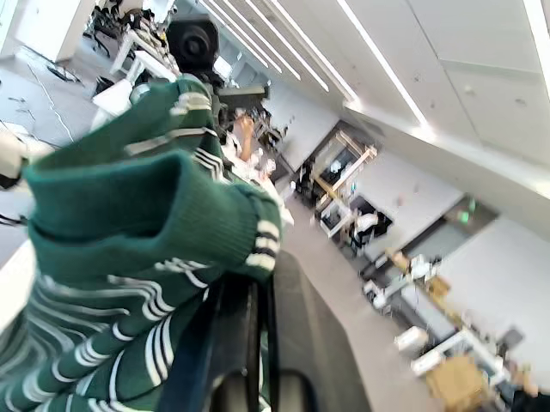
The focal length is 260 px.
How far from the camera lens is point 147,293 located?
9.5cm

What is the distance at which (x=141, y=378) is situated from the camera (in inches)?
3.70

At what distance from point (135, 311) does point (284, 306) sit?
0.066m

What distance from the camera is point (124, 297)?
98mm

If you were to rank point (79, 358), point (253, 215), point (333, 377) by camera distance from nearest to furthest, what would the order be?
point (333, 377), point (253, 215), point (79, 358)

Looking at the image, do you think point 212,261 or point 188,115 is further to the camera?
point 188,115

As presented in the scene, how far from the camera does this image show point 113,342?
9.2cm

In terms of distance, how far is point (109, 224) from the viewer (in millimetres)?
74

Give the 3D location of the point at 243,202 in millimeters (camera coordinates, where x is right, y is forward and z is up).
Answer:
(-8, 72, 6)

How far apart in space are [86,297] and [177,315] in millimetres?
36

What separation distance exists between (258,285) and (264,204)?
2.3 centimetres

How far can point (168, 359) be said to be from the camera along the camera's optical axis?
0.094m

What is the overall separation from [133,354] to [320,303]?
0.073m

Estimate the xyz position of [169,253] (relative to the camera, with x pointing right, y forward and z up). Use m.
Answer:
(-0.027, 0.069, -0.007)

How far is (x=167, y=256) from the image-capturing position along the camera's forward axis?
0.228 ft

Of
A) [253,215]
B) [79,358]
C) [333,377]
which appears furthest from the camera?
[79,358]

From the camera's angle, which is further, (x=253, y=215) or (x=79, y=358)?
(x=79, y=358)

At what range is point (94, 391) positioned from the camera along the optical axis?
9.7 cm

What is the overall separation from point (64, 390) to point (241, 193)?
0.104 metres

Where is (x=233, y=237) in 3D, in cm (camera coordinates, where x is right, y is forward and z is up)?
(-1.0, 6.8, -0.3)

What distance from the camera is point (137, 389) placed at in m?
0.088

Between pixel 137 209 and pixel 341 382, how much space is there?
0.065 metres

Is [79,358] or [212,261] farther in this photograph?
[79,358]
